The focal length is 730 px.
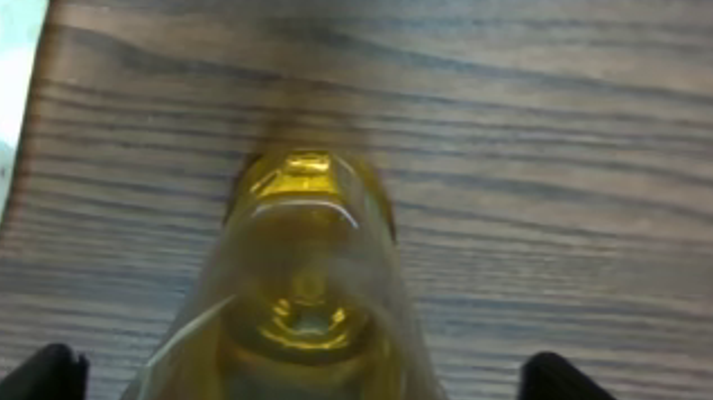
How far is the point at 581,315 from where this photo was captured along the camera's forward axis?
0.705ft

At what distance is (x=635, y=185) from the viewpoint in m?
0.207

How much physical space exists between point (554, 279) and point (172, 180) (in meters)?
0.111

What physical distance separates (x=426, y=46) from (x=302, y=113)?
3.8cm

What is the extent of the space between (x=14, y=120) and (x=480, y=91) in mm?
123

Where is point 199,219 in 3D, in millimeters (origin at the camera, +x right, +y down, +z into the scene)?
(-44, 5, 204)

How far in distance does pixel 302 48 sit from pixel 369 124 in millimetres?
28

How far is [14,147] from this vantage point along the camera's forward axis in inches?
7.28

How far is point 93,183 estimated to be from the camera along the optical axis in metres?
0.200

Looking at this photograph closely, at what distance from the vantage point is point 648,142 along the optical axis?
20.4 centimetres

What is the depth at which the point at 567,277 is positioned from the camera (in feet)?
0.696

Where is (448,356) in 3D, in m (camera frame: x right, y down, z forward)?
(0.026, 0.044, 0.216)

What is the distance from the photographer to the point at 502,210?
207 millimetres

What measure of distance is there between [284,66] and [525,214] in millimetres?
79

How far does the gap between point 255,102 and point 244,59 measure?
0.039 feet

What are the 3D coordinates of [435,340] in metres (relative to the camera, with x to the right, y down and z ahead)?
(0.022, 0.039, 0.215)

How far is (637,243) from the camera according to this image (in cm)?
21.1

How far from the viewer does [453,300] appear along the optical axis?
212mm
